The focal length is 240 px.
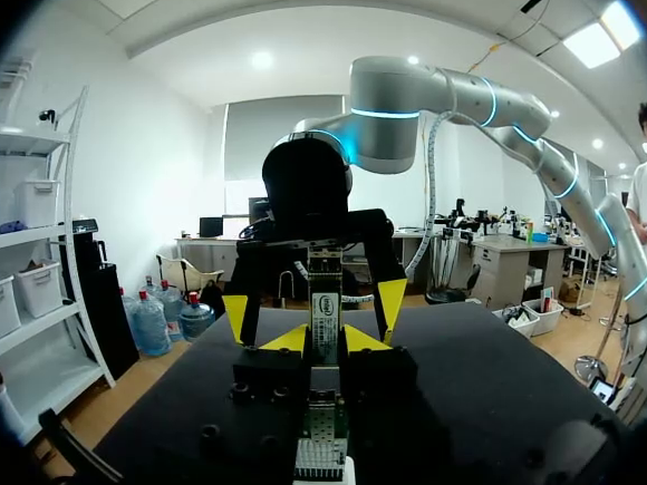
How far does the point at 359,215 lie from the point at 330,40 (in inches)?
84.58

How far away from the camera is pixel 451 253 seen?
2.190 m

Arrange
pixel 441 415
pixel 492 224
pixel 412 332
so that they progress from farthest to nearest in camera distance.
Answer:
1. pixel 492 224
2. pixel 412 332
3. pixel 441 415

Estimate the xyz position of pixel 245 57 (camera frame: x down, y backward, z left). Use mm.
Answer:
(-1777, -1646, 751)

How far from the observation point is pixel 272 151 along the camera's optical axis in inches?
6.71

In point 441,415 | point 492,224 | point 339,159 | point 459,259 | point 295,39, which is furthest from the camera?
point 459,259

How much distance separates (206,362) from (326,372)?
0.688 ft

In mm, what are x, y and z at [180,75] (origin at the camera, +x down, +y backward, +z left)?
(-1755, -1652, 1520)

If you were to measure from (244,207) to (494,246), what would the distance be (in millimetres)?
2835

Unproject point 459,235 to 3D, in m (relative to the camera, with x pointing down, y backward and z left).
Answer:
(-0.060, -2.008, -1.313)

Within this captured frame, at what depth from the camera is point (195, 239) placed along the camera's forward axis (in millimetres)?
2249

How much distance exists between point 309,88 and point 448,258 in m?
2.572

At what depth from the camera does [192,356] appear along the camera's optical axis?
34.8 cm

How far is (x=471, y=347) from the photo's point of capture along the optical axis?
0.355 m

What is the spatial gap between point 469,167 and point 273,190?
3212 mm

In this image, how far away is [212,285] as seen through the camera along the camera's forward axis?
188.6 cm

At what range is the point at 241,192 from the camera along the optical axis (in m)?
2.908

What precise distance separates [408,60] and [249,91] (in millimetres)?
2952

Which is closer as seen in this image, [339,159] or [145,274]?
[339,159]

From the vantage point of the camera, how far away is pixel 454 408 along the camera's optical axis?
22.1 cm

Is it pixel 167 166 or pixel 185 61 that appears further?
pixel 167 166

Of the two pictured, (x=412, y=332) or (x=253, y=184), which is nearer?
(x=412, y=332)

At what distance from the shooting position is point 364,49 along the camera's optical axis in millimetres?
1591
